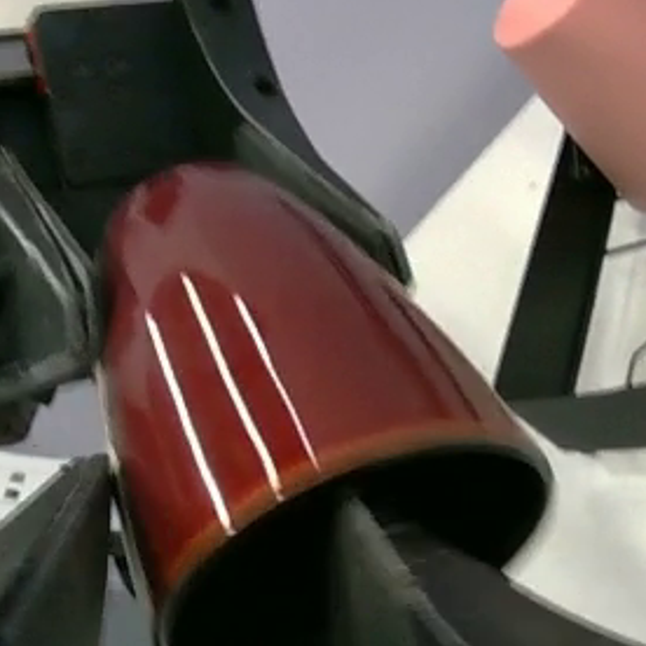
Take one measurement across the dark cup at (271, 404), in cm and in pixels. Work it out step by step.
Actual span ≈ 5.3 cm
Edges: (123, 494), (421, 314)
Span in the image = √((421 - 123)² + (494 - 314)²) = 348 px
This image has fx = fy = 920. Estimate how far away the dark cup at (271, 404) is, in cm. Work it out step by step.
Distance = focal length · actual span / span in the image = 920 · 5.3 / 348 = 14.0 cm
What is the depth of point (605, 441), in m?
0.440
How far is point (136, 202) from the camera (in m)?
0.180
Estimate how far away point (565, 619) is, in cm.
8.1
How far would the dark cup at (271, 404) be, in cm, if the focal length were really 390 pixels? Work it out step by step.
Distance = focal length · actual span / span in the image = 390 · 5.3 / 348 = 5.9 cm
